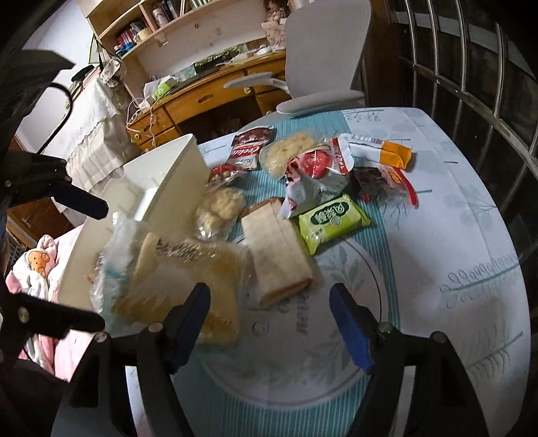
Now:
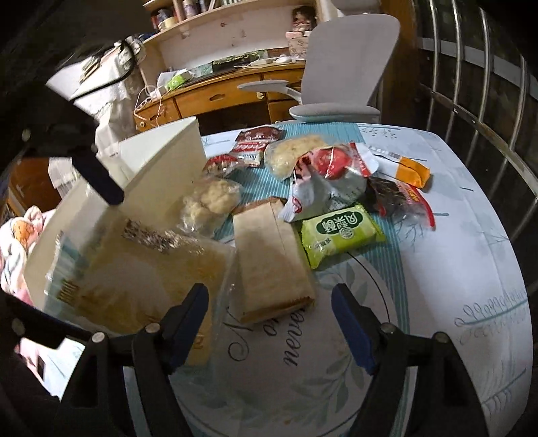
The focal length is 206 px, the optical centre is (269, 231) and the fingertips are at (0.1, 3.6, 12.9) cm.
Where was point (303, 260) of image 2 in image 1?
[302, 248]
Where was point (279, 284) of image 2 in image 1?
[285, 271]
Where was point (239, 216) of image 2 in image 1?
[246, 218]
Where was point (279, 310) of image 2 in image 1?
[288, 291]
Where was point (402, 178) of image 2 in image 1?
[385, 162]
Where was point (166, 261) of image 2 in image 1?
[194, 266]
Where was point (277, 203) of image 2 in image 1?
[276, 202]
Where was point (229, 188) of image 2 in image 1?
[233, 195]
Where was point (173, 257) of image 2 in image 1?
[199, 262]
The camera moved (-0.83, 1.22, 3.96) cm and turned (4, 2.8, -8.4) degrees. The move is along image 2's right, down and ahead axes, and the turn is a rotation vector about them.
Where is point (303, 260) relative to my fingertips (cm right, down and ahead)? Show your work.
In image 1: (302, 248)
Lens distortion: small
With the camera's turn undone = (302, 248) rotated by (-4, -2.8, 8.4) degrees = (288, 266)
Parallax in x = 288 - 303 = -15 px
Pixels from centre = 288 - 269 = 19 px
Depth = (focal length * move right - pixels from centre * move ahead) / parallax = (206 * (-0.83) - 19 * 3.96) / (-15) = (-170.98 - 75.24) / (-15) = -246.22 / (-15) = 16.4 cm
Right of the camera = (x - centre x) * depth / focal length = (303 - 269) * 16.4 / 206 = 2.7 cm
Down from the camera = (y - centre y) * depth / focal length = (260 - 231) * 16.4 / 206 = 2.3 cm
From the fingertips = (right, down, depth) - fingertips = (2.7, 2.3, 16.4) - (0.1, 3.6, 12.9) = (2.6, -1.3, 3.5) cm
Between the fingers? no
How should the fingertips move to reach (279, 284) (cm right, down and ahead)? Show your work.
In image 1: (285, 271)
Lens distortion: small
With the camera's turn undone = (285, 271) rotated by (-4, -2.8, 8.4) degrees = (268, 287)
Parallax in x = 268 - 279 = -11 px
Pixels from centre = 268 - 269 = -1 px
Depth = (focal length * move right - pixels from centre * move ahead) / parallax = (206 * (-0.83) - (-1) * 3.96) / (-11) = (-170.98 - (-3.96)) / (-11) = -167.02 / (-11) = 15.2 cm
Right of the camera = (x - centre x) * depth / focal length = (279 - 269) * 15.2 / 206 = 0.7 cm
Down from the camera = (y - centre y) * depth / focal length = (284 - 231) * 15.2 / 206 = 3.9 cm
From the fingertips = (right, down, depth) - fingertips = (0.7, 3.9, 15.2) - (0.1, 3.6, 12.9) = (0.6, 0.3, 2.3) cm
Between the fingers? no
